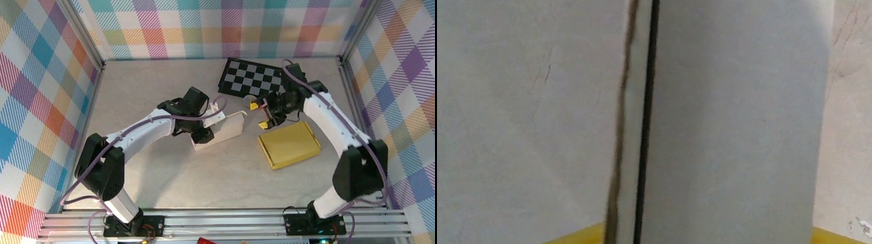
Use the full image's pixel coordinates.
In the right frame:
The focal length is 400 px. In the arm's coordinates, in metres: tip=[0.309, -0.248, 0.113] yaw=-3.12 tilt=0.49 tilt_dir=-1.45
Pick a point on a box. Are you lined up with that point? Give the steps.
Box: at (733, 69)
Spot straight below the gripper: (700, 241)
Offset right in the picture ≈ 0.007 m
Offset up in the picture ≈ 0.037 m
Picture right, in the arm's axes = (cos(yaw), sin(yaw)) = (cos(-3.12), sin(-3.12)) = (-1.000, -0.022)
Picture up, in the arm's axes = (-sin(yaw), cos(yaw)) = (0.022, -1.000)
Move = offset right × picture right + offset up × picture up = 0.007 × (-1.000, -0.022) + 0.037 × (0.022, -1.000) = (-0.006, -0.037) m
Goal = tip + move = (0.309, -0.248) + (-0.006, -0.037) = (0.303, -0.285) m
Distance to move = √((-0.006)² + (-0.037)²) = 0.037 m
Lined up (within 0.02 m)? 0.037 ≥ 0.02, so no
